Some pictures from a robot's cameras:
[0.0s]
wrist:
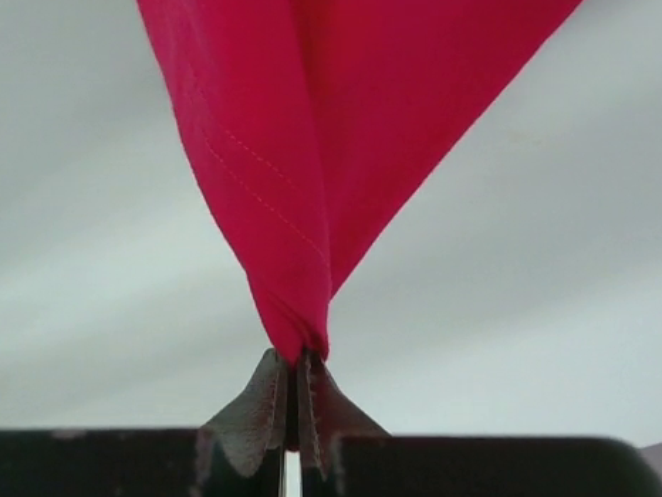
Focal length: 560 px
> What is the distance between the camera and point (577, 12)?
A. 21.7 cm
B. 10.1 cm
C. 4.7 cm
A.
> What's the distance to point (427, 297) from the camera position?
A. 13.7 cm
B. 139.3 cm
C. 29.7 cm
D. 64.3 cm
C.
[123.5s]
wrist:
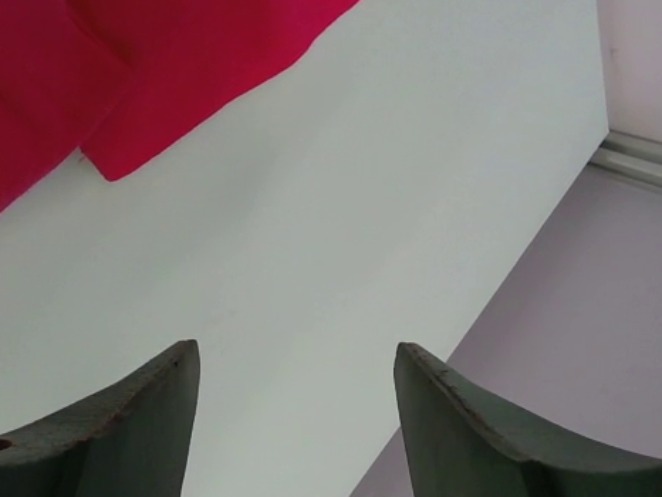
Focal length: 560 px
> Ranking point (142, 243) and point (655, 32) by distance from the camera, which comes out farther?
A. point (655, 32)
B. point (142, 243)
A.
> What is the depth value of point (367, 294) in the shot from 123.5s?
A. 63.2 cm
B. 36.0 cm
B.
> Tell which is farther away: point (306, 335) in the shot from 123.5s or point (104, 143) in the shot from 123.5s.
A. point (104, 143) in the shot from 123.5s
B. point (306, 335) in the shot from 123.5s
B.
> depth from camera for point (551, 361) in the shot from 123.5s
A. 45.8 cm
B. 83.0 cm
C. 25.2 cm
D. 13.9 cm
A.
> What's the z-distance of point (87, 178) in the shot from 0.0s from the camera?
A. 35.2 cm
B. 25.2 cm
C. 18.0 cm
B.
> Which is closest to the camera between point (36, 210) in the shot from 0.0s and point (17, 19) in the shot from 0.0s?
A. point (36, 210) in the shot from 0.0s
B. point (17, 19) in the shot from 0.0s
B.
